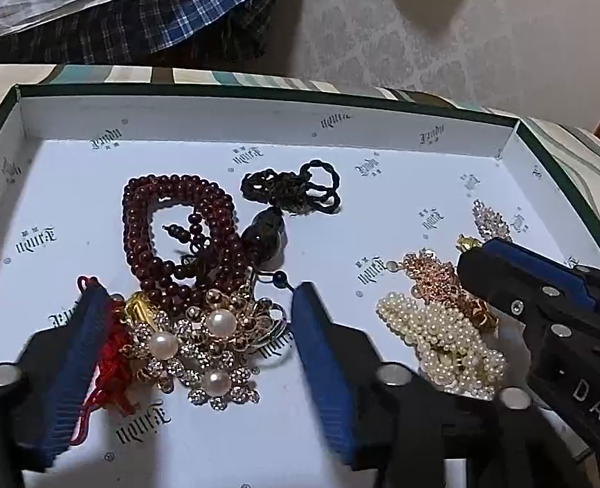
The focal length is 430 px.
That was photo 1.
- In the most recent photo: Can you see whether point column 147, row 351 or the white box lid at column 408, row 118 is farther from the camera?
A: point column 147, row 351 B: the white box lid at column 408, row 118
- B
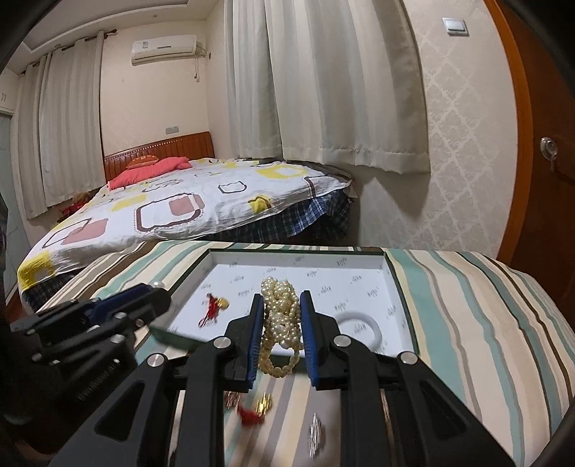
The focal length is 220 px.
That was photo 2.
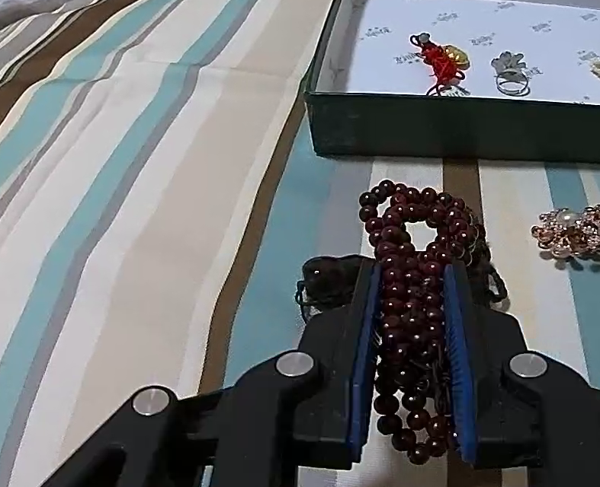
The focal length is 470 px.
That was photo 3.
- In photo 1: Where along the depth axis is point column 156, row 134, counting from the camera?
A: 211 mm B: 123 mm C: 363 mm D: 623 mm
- A
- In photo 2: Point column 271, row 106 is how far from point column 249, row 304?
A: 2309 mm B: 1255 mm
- B
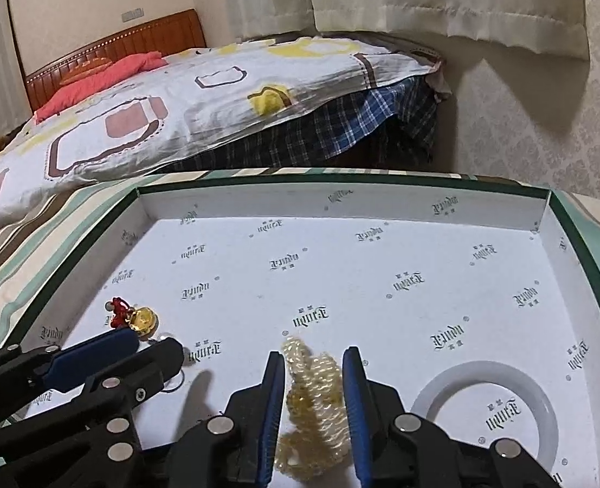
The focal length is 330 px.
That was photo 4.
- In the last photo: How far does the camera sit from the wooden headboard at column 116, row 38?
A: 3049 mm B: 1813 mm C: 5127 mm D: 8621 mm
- B
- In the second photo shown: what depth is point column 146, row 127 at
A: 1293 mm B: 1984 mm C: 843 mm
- B
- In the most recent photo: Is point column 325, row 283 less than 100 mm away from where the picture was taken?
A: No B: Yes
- A
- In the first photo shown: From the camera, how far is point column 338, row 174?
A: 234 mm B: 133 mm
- A
